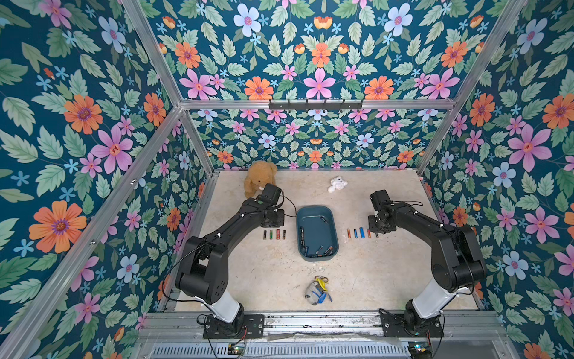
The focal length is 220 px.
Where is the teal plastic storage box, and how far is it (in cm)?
(317, 234), 97.5 cm
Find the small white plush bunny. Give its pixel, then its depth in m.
(337, 183), 1.119 m
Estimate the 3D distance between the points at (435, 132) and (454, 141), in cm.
10.9
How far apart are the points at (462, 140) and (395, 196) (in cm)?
36.9
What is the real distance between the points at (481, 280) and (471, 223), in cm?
51.9
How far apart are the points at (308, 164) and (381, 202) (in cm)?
56.4
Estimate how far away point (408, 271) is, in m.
0.878
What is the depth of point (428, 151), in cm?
114.8
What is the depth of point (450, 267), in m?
0.474
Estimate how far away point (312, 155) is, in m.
1.199
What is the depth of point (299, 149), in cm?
116.4
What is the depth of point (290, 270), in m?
0.884
